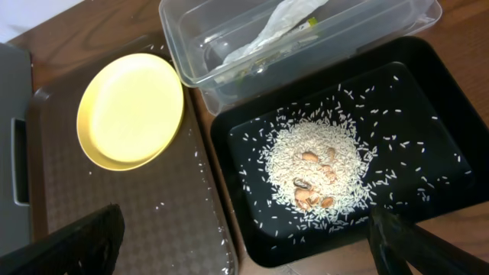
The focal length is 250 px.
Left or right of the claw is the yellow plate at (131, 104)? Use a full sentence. To bring the tool in line with the yellow plate at (131, 104), nudge it left.
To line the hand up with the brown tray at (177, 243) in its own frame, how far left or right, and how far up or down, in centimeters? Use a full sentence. The sideways and vertical offset from the gripper's axis to the brown tray at (177, 243) is 8.6 cm to the left and 19.3 cm down.
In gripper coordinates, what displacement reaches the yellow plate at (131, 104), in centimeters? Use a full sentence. In the gripper's frame, the offset from the fingertips to the yellow plate at (131, 104) is 17.7 cm to the left, 4.5 cm down and 30.3 cm forward.
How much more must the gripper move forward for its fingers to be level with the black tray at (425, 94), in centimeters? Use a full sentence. Only counting the approach direction, the black tray at (425, 94) is forward of the fingertip plane by 21.7 cm.
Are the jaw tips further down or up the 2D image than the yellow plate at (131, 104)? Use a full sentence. In the 2D image, the jaw tips appear further down.
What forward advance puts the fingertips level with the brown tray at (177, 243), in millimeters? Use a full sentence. Moving straight along its axis, the tool tip reaches the level of the brown tray at (177, 243) after 166 mm.
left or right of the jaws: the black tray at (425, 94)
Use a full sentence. The lateral correction needed for the black tray at (425, 94) is to the right.
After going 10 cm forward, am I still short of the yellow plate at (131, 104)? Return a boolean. True
